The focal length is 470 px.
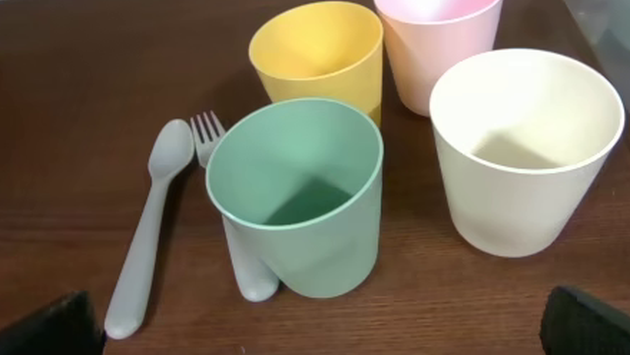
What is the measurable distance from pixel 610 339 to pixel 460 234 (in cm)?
18.3

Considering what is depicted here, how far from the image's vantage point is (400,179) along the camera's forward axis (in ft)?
0.944

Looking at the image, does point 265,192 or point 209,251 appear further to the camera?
point 209,251

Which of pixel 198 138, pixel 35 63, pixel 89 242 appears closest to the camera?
pixel 89 242

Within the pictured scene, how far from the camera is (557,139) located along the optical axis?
0.223 metres

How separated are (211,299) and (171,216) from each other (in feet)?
0.235

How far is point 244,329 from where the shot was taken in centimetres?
24.7

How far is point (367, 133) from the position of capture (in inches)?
8.14

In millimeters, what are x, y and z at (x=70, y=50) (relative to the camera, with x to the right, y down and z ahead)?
(-257, -134, 487)

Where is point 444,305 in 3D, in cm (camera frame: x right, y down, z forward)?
(6.4, 6.3, 23.2)

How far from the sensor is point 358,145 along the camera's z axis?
0.719 ft

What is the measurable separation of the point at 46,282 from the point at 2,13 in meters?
0.473

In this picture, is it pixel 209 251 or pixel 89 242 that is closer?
pixel 209 251

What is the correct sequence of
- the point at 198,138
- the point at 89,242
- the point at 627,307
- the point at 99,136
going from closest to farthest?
the point at 627,307
the point at 89,242
the point at 198,138
the point at 99,136

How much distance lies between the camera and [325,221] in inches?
7.11

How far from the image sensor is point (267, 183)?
0.808 feet

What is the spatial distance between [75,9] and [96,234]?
372mm

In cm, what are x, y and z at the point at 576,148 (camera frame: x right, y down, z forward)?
(12.1, -1.4, 21.0)

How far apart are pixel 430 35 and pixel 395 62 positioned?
40 millimetres

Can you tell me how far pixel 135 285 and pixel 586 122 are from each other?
0.248 meters

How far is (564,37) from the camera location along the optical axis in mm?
340

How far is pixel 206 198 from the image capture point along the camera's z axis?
12.26 inches
